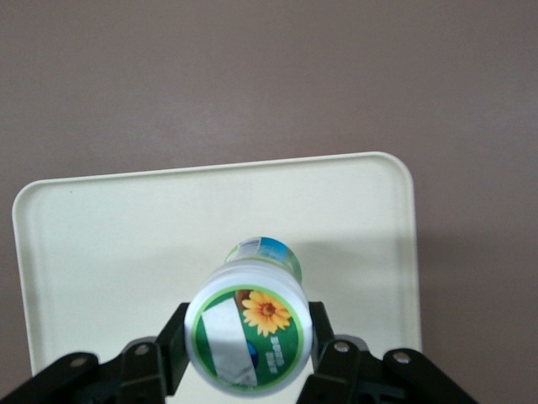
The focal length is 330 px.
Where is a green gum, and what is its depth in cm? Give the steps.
Position in the image: (250, 337)
Opposite edges: (207, 282), (306, 361)
Apparent size = √((306 − 207)² + (361 − 282)²) = 127 px
Actual size ≈ 5.2 cm
Distance = focal length × actual size ÷ apparent size = 330 × 5.2 ÷ 127 = 13.5 cm
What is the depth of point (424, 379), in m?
0.088
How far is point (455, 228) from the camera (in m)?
0.307
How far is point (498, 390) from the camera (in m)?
0.314
